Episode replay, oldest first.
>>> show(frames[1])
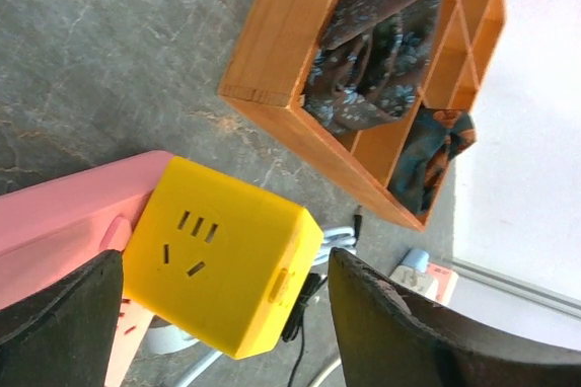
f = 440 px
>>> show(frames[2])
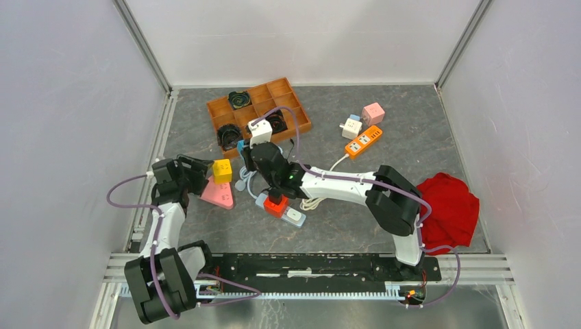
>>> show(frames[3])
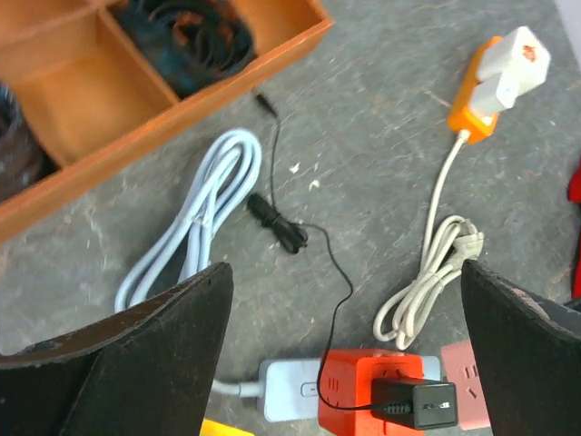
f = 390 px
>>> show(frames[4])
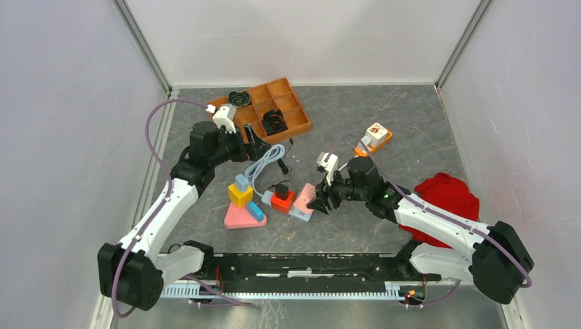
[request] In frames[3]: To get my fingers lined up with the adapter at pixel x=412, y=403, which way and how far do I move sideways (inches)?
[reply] right 1.5
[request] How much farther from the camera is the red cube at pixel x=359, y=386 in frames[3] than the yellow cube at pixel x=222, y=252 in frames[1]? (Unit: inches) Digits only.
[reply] 4.4
